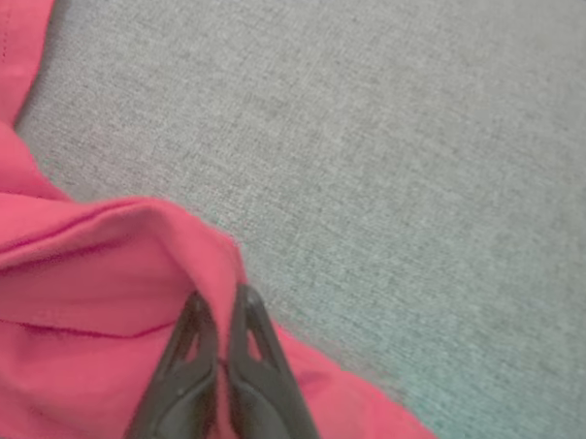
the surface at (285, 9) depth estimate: 19.3 centimetres
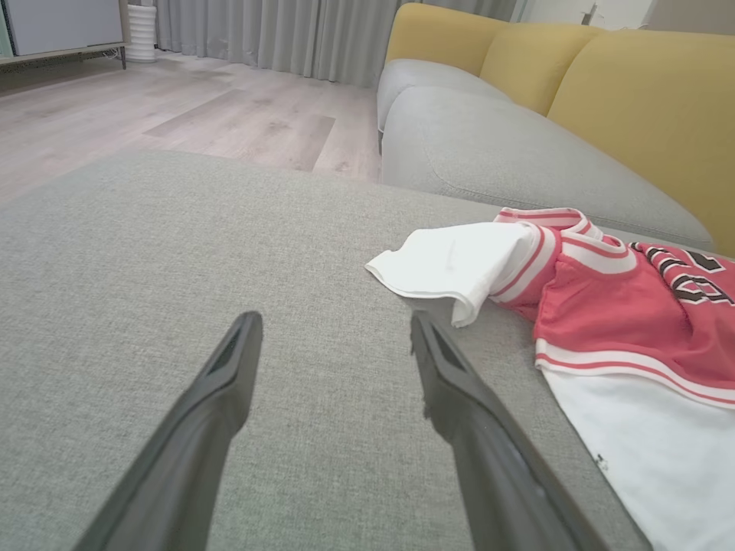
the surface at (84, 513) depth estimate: 12.7 centimetres
